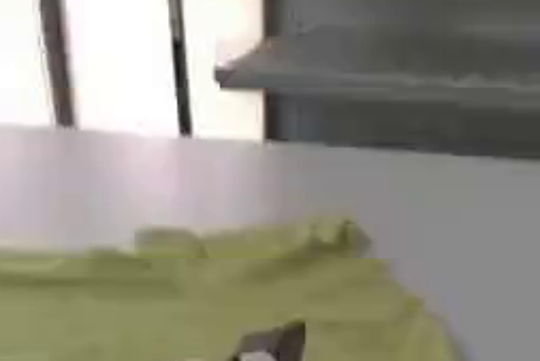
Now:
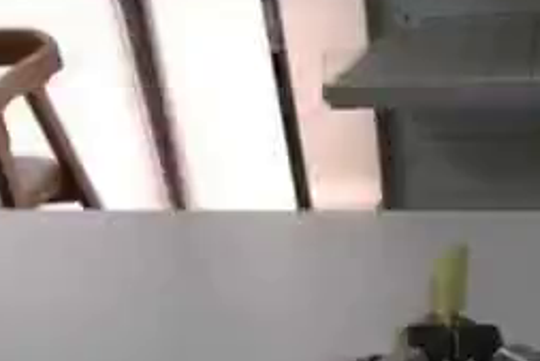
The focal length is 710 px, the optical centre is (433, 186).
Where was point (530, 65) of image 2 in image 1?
[390, 70]
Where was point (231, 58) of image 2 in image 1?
[137, 43]
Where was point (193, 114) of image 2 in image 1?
[94, 91]
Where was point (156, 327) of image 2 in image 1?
[60, 186]
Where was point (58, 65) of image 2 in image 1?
out of view
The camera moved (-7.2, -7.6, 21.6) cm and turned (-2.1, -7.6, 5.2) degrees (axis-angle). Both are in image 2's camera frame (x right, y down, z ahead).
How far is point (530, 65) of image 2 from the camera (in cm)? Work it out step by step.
In image 1: (390, 70)
Lens distortion: small
Corrected for the turn = (390, 70) rotated by (2.1, 7.6, -5.2) degrees = (473, 43)
Shift in x = 473 - 530 = -57 px
Pixels from centre = 473 - 433 = 40 px
Depth = (focal length × move right - pixels from centre × move ahead) / shift = (710 × (-7.2) - 40 × 21.6) / (-57) = (-5112 - 864) / (-57) = -5976 / (-57) = 104.8 cm
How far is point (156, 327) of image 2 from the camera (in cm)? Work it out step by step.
In image 1: (60, 186)
Lens distortion: small
Corrected for the turn = (60, 186) rotated by (2.1, 7.6, -5.2) degrees = (173, 188)
Shift in y = 188 - 327 = -139 px
Pixels from centre = 188 - 186 = 2 px
Depth = (focal length × move down - pixels from centre × move ahead) / shift = (710 × (-7.6) - 2 × 21.6) / (-139) = (-5396 - 43.2) / (-139) = -5439.2 / (-139) = 39.1 cm
